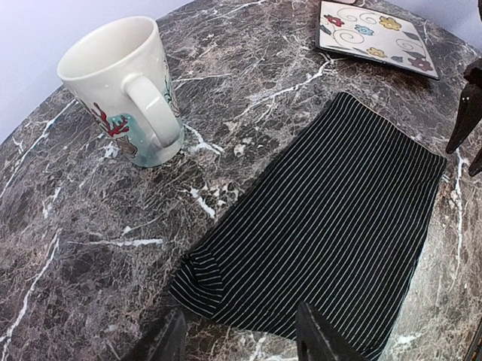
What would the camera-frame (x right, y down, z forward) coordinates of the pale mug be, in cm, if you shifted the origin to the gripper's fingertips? [-8.5, -13.2, 6.2]
